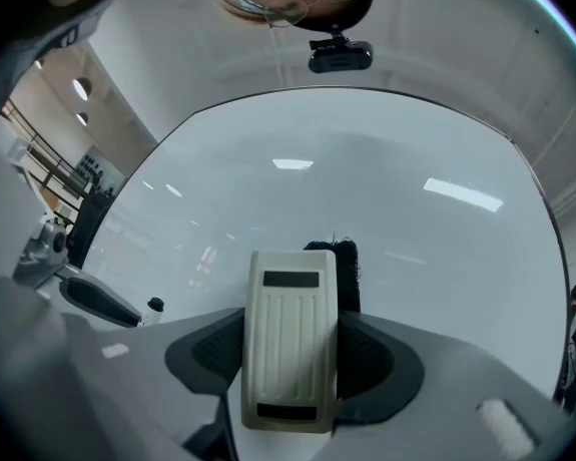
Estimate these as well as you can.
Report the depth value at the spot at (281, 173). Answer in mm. 207 millimeters
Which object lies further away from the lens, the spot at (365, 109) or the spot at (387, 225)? the spot at (365, 109)
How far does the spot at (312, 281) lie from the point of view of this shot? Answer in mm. 79 millimeters
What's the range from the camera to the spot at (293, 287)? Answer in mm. 79 millimeters
